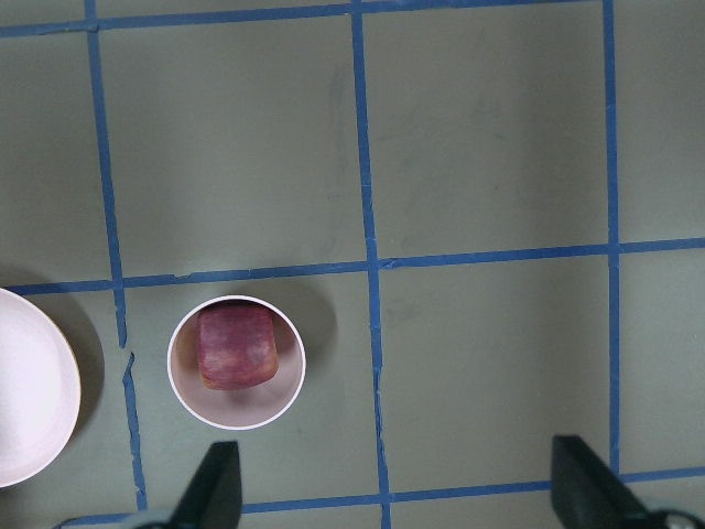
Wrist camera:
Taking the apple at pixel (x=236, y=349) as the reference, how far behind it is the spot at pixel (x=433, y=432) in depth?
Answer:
Approximately 0.075 m.
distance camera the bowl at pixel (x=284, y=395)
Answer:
Depth: 0.469 m.
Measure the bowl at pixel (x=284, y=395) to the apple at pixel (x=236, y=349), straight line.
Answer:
approx 0.070 m
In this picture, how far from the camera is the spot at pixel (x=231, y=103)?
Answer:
The depth is 0.468 m.
